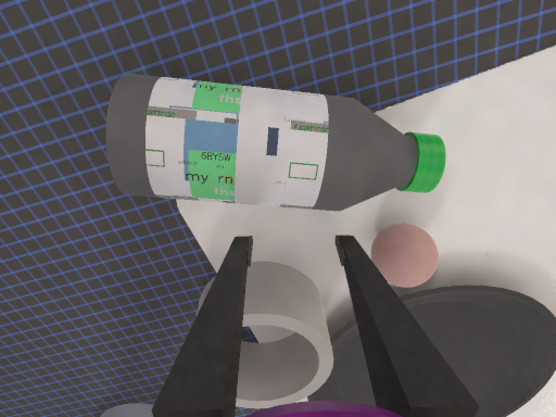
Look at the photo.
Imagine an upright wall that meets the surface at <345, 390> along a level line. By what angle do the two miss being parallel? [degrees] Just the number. 89
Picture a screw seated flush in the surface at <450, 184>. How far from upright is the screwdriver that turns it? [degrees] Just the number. 0
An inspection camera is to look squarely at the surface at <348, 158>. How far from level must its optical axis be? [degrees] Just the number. 72
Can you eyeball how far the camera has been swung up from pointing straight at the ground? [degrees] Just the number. 29
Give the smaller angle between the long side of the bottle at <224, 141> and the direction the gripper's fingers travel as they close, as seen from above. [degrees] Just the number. 6
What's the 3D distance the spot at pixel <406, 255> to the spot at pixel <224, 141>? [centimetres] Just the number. 12.3
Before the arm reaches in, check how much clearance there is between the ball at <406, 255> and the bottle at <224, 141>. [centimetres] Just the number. 3.0
